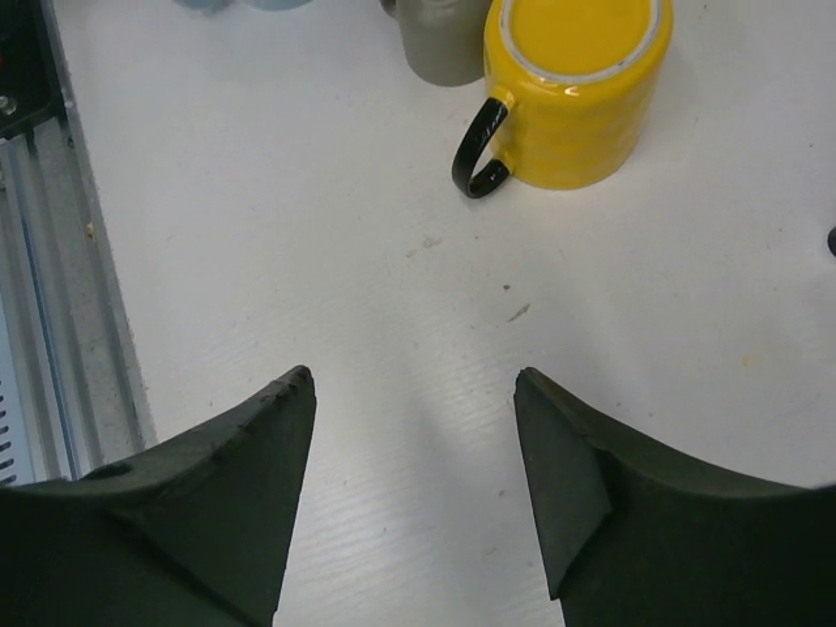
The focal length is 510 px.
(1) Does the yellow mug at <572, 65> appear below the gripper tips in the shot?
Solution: no
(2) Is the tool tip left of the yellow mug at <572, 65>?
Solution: yes
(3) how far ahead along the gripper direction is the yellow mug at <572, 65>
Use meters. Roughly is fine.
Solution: 0.14
